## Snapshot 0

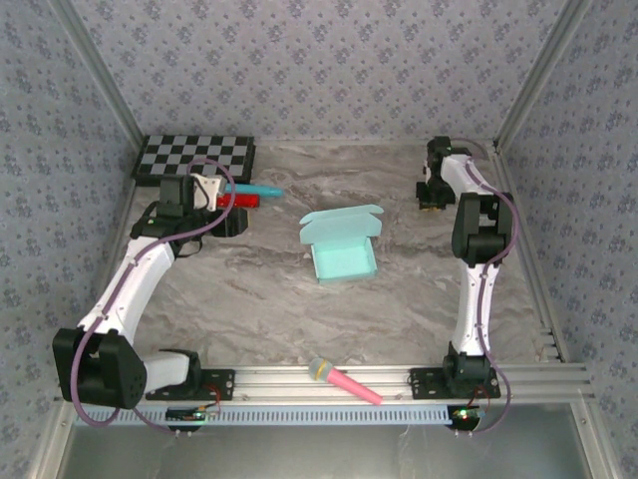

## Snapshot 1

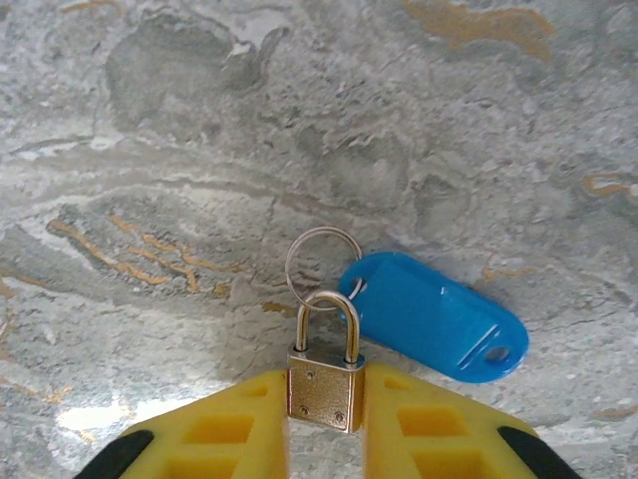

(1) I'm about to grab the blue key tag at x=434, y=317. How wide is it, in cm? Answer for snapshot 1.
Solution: 2.1 centimeters, roughly.
